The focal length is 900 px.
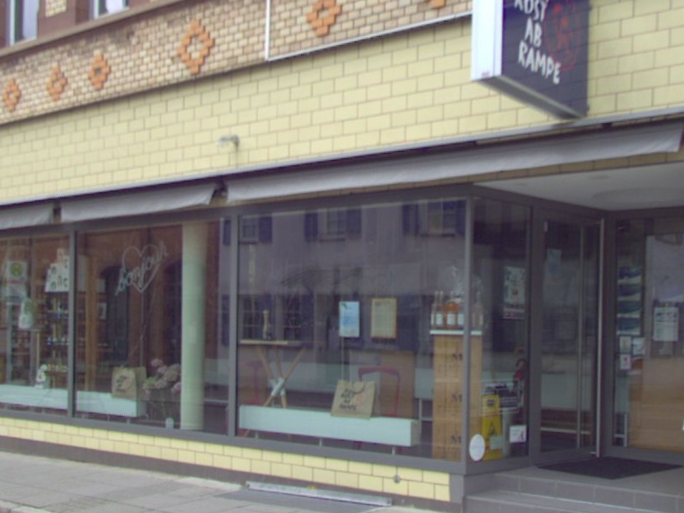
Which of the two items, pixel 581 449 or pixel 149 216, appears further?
pixel 149 216

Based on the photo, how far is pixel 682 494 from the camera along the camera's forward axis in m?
8.30

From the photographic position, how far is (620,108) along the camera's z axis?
6.57 metres

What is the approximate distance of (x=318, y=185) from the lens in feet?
25.5

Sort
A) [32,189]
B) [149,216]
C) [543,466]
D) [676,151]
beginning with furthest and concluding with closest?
1. [32,189]
2. [149,216]
3. [543,466]
4. [676,151]

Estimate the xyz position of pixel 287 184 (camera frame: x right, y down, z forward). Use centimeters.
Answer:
(-49, -62, 806)

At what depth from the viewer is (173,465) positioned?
894 cm

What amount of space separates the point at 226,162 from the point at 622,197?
12.0ft

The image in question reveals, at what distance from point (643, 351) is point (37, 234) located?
7220 mm

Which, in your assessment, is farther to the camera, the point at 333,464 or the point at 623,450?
the point at 623,450

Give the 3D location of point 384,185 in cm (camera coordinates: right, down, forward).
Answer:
(35, -58, 768)

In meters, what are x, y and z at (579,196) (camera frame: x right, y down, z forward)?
(2.07, -0.50, 8.07)

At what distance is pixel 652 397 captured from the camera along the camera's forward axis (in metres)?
8.64

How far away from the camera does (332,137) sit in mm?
8075

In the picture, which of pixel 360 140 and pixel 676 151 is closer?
pixel 676 151

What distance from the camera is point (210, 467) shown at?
8.75 m

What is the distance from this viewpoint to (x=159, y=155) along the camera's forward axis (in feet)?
30.9

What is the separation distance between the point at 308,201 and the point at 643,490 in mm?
4059

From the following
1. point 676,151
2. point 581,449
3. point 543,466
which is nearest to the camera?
point 676,151

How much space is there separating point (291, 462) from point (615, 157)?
3.77 meters

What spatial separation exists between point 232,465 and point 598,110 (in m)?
4.51

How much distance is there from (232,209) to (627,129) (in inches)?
151

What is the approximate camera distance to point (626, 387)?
28.6 ft
